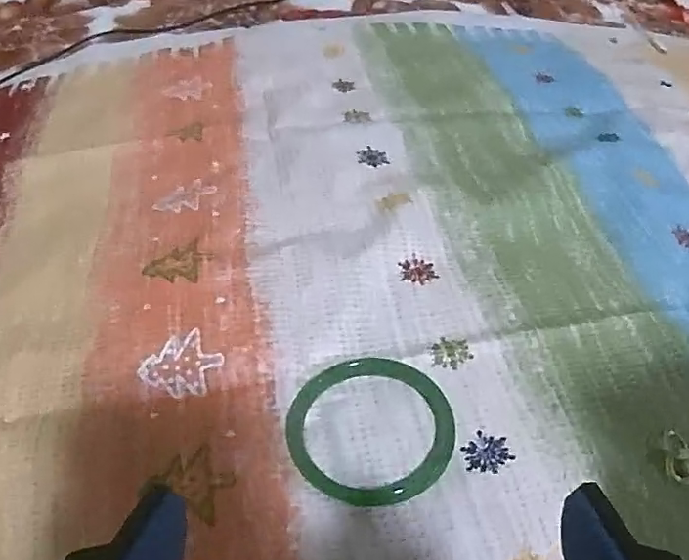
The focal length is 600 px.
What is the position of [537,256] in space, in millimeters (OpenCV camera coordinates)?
(114, -15, 345)

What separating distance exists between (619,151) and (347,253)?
0.247m

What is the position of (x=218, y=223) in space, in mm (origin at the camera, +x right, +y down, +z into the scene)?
(-76, -35, 358)

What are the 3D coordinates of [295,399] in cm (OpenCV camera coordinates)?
(-2.3, 5.4, 27.2)

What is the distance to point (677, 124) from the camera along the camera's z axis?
1.558 feet

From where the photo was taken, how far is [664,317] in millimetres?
310

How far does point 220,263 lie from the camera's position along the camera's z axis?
13.12 inches

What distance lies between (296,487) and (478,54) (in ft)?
1.499

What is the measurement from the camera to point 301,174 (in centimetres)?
39.6

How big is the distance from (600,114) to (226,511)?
436 mm

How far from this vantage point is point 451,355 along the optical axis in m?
0.292

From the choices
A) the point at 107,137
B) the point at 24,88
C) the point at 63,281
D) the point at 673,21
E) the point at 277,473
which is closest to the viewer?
the point at 277,473

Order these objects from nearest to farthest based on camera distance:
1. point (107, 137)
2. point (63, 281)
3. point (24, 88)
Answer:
point (63, 281)
point (107, 137)
point (24, 88)

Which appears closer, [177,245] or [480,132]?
[177,245]

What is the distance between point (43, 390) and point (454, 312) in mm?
217

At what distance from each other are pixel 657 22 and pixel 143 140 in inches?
26.43

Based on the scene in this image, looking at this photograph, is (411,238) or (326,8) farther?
(326,8)

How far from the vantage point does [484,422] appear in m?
0.264

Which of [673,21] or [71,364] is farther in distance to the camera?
[673,21]

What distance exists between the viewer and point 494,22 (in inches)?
23.96

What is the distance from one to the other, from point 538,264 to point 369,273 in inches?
3.94

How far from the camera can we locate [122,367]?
0.282 m

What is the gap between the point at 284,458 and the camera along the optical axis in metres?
0.249
